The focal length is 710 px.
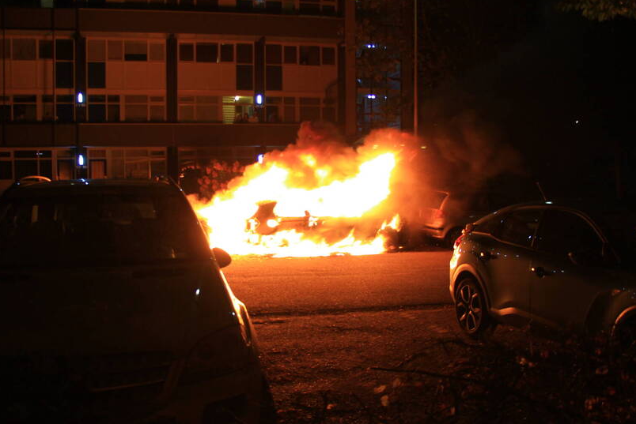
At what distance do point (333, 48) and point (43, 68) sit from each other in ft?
50.5

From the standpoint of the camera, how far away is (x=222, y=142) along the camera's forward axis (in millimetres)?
37371

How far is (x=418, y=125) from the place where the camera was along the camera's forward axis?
24662mm

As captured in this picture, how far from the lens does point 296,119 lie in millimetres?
38630

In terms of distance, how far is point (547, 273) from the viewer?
20.2 feet

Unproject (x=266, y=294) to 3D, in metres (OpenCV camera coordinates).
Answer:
(-0.71, 1.14, 9.83)

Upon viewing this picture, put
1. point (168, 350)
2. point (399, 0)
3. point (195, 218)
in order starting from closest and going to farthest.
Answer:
point (168, 350)
point (195, 218)
point (399, 0)

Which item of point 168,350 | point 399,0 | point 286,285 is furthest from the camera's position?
point 399,0

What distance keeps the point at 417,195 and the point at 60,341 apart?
13258 mm

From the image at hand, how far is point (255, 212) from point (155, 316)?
13.3 m

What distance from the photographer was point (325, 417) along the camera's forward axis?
5.02 metres

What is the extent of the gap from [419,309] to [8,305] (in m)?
5.62

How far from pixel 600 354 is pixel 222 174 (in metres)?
21.3

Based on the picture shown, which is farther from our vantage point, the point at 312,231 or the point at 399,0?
the point at 399,0

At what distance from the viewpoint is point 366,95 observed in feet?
148

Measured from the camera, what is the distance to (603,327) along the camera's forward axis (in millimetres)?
5578

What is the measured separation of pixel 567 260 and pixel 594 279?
39 centimetres

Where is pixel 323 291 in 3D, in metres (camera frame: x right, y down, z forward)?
(0.08, 1.13, 9.98)

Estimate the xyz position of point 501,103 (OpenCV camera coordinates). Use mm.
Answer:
(6872, -4069, 26471)

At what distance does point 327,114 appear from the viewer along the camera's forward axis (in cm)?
3908

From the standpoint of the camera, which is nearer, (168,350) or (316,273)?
(168,350)

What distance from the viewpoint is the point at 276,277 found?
11.3 meters

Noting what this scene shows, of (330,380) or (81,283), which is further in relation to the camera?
(330,380)
